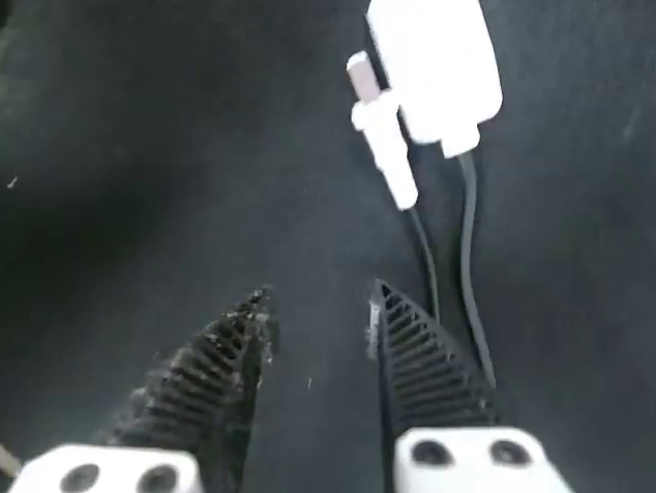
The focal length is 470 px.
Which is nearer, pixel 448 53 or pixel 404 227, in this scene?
pixel 448 53

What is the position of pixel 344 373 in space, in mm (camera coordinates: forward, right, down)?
(200, 7, 54)

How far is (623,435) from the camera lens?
214 mm

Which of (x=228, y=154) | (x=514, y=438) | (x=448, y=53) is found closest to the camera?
(x=514, y=438)

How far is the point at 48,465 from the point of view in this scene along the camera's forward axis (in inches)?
2.84

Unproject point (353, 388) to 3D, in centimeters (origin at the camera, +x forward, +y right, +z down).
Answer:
(20.2, 1.1, 6.1)

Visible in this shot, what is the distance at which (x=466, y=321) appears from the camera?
0.645 ft

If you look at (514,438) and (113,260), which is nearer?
(514,438)

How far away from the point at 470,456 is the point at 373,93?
12.4 centimetres

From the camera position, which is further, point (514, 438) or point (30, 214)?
point (30, 214)

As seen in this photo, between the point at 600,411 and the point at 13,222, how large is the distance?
0.255 meters

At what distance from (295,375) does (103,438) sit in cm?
12.5

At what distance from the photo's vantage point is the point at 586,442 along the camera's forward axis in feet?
0.702

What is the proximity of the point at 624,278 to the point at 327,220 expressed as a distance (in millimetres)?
125

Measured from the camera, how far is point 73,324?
18.8 cm

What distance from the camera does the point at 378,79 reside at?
0.558 ft

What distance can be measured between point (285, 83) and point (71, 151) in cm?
8.2

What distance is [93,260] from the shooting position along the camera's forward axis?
182 millimetres

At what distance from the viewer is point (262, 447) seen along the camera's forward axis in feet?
0.687

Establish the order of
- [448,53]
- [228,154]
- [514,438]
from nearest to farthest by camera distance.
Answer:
[514,438] → [448,53] → [228,154]

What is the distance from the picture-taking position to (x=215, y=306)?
0.621 feet

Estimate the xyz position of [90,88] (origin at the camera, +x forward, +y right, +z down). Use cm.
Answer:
(16.6, -8.4, -5.6)

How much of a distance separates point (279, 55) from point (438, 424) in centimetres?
13.4
